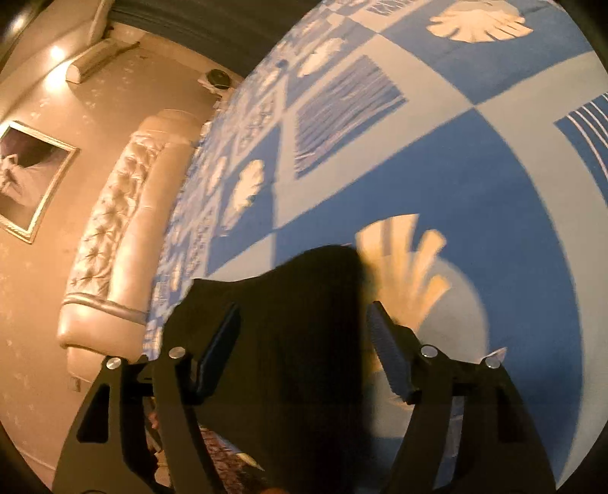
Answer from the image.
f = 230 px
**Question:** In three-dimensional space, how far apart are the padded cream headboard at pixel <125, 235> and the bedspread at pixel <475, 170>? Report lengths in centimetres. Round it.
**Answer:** Straight line: 151 cm.

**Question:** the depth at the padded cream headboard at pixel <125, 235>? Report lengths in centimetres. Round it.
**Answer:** The depth is 108 cm.

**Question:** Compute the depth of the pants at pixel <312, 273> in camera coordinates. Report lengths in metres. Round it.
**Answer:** Roughly 0.17 m from the viewpoint.

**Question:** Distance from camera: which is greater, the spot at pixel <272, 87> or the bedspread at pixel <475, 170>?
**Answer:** Probably the spot at pixel <272, 87>.

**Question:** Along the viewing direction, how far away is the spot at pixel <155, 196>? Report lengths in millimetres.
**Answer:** Its depth is about 1253 mm.

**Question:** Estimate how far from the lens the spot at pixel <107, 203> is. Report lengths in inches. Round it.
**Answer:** 43 in, roughly.

